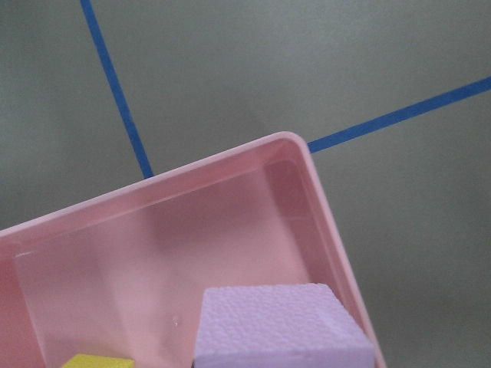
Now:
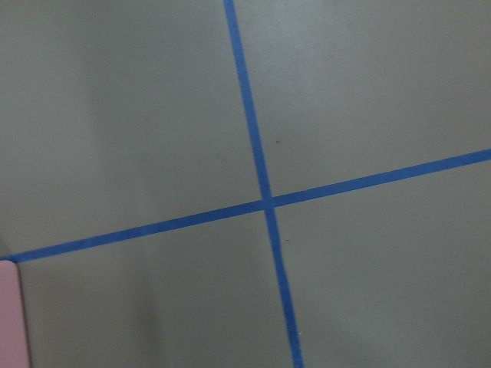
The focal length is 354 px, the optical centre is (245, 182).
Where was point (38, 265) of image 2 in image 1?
[320, 158]
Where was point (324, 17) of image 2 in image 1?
out of view
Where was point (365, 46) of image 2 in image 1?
out of view
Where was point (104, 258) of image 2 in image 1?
[403, 138]
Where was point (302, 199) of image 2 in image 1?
out of view
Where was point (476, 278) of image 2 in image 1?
out of view
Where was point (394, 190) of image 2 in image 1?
out of view
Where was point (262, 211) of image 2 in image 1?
out of view
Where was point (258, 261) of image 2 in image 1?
out of view
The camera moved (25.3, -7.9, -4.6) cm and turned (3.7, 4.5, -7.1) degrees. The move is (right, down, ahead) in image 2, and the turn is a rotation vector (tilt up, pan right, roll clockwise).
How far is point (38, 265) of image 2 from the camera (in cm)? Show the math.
Same point in image 1: (320, 158)
Lens distortion: small
Without the rotation = (320, 158) rotated by (-3.7, -4.5, 7.1) degrees = (292, 189)
Parallax in x = 292 - 38 = 254 px
Pixels from centre = 292 - 245 = 47 px
Depth = (focal length × move right - pixels from centre × move ahead) / parallax = (354 × 25.3 - 47 × (-4.6)) / 254 = (8956.2 - (-216.2)) / 254 = 9172.4 / 254 = 36.1 cm
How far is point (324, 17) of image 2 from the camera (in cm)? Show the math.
Same point in image 1: out of view, so can't triangulate
Estimated depth ≈ 35.0 cm
